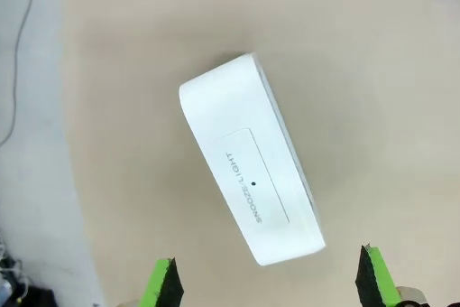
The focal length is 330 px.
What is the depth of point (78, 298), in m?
1.51
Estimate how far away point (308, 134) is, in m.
0.25
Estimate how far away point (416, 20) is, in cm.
21.7
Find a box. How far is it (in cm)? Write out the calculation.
Location: (252, 168)
Edges: (216, 180), (293, 147)
Apparent size = sqrt((293 - 216)**2 + (180 - 147)**2) = 84 px
Physical size ~ 4.8 cm
Distance = focal length * physical size / apparent size = 330 * 4.8 / 84 = 18.9 cm
